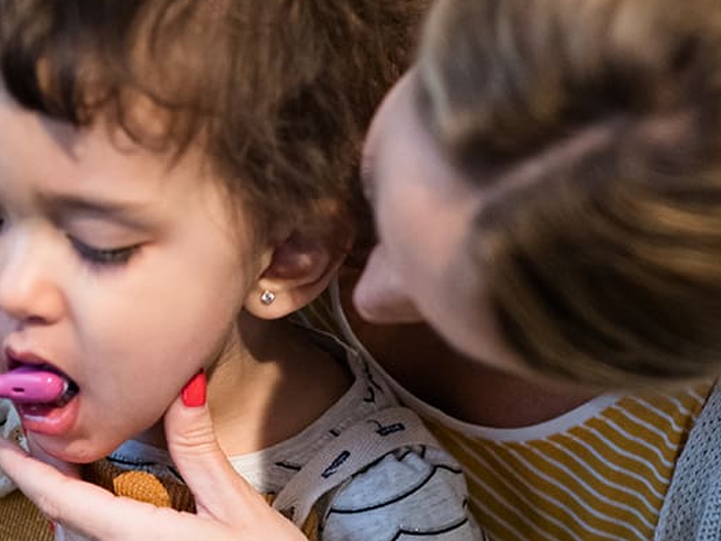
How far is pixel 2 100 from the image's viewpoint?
0.66m

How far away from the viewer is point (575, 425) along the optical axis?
84 centimetres

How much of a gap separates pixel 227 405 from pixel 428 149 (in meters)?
0.31

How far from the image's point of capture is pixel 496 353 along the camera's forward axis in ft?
1.99

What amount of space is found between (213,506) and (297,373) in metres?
0.13

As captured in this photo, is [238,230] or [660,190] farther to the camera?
[238,230]

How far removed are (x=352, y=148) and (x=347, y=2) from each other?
0.08 metres

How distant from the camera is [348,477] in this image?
810mm

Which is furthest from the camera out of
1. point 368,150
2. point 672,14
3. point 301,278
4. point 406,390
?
point 406,390

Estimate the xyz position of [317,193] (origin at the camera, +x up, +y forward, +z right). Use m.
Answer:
(0.04, 0.73, -0.02)

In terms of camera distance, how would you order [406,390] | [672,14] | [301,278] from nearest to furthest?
[672,14], [301,278], [406,390]

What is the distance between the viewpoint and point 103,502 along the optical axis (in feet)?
2.37

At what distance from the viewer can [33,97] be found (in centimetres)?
65

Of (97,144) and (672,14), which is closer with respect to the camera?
(672,14)

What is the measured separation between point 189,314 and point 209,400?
136mm

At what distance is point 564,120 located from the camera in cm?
53

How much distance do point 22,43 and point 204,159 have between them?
0.10 meters

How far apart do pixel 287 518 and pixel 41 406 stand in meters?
0.17

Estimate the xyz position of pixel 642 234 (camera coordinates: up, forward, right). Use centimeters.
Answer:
(1, 53, 10)

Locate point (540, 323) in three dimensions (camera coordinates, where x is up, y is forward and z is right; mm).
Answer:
(-21, 571, 71)

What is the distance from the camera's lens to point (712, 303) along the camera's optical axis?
0.55 metres

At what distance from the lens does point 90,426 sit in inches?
28.4

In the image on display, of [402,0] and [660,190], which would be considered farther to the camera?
[402,0]
